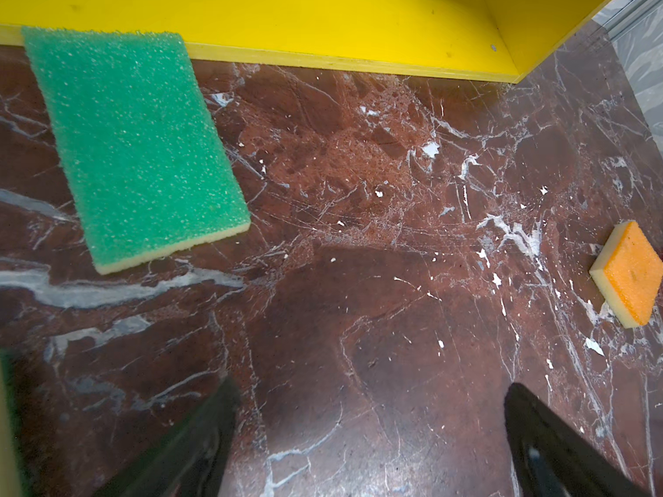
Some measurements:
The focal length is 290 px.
(1) As seen in the picture, which way should the gripper move horizontally to make room between itself and the orange-faced sponge at (x=629, y=268)?
Solution: left
(2) To put the green sponge at (x=159, y=200) where the orange-faced sponge at (x=629, y=268) is, should it go right or left in the photo?
Solution: right
(3) does moving the green sponge at (x=159, y=200) to the orange-faced sponge at (x=629, y=268) mean bringing it closer to the camera or farther from the camera?
Solution: farther
(4) Hey, if I want the gripper to keep clear of the green sponge at (x=159, y=200), should it head down or up in the picture?
Solution: down
